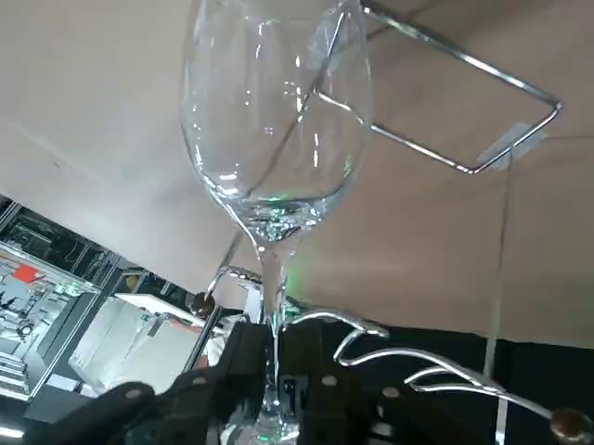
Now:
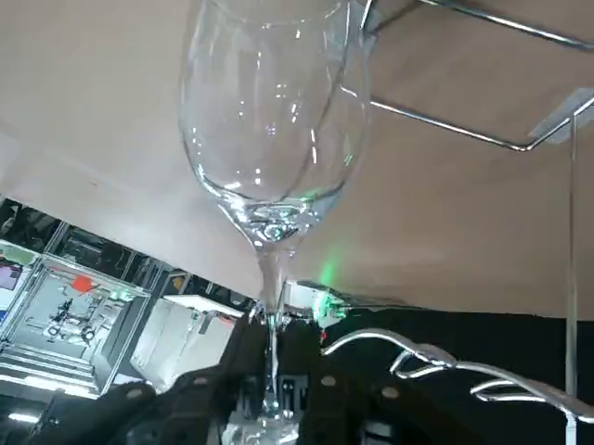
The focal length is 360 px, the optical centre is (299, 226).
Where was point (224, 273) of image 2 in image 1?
[186, 273]
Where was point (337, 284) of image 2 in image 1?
[296, 291]
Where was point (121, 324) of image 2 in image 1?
[63, 321]
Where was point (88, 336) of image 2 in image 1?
[25, 330]
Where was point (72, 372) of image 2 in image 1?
[1, 369]
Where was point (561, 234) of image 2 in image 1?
[500, 255]
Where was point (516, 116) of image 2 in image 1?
[467, 141]
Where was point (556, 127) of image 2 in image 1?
[499, 155]
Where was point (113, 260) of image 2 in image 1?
[63, 251]
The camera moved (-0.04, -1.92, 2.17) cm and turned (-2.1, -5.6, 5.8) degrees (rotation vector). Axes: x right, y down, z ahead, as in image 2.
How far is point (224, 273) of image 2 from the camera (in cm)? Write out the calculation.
Match in image 1: (186, 273)
Lens distortion: small
With the camera's turn undone = (186, 273) rotated by (2.1, 5.6, -5.8) degrees = (228, 268)
Shift in y = 268 - 273 = -5 px, too small to triangulate
Depth by eye ≈ 141.0 cm
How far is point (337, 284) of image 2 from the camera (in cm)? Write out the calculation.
Match in image 1: (296, 291)
Lens distortion: small
With the camera's turn undone = (296, 291) rotated by (2.1, 5.6, -5.8) degrees = (337, 276)
Shift in y = 276 - 284 = -8 px, too small to triangulate
Depth by eye ≈ 105.8 cm
